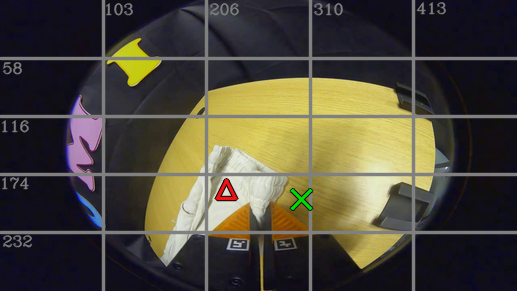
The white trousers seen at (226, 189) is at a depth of 0.17 m.
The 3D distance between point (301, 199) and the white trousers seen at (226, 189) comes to 0.10 m.
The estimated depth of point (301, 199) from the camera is 0.13 m.
